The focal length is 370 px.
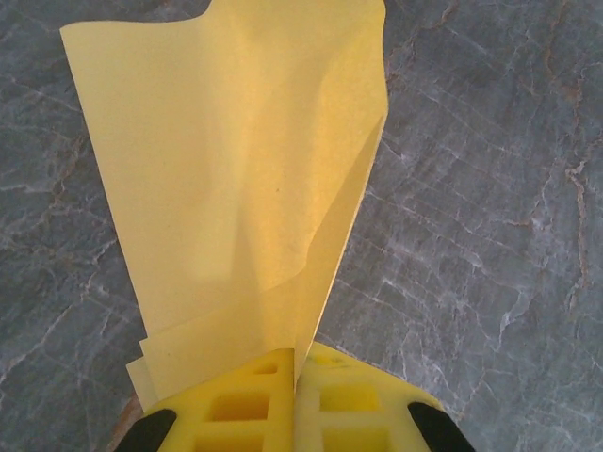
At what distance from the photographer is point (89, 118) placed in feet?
0.371

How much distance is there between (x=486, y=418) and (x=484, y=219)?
6.8 cm

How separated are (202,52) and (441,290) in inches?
4.51

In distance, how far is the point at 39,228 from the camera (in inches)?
3.96

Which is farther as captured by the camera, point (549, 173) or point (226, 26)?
point (549, 173)

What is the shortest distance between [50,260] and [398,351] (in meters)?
0.103

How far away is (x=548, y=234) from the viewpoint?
14.5 cm

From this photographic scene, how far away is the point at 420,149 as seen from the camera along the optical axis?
142 mm

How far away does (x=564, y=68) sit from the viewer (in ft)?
0.596

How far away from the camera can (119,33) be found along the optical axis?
0.121 meters

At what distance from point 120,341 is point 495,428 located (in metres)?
0.114

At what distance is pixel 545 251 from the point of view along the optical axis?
0.141 metres

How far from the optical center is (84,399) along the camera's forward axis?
9.1cm

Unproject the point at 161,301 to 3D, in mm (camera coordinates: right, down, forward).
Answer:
(-37, 21, 102)

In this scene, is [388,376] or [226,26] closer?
[388,376]

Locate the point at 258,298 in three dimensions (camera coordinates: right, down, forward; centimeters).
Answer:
(-1.1, 2.1, 10.9)

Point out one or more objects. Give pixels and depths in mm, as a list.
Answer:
- grey counter (489, 188): 144 mm
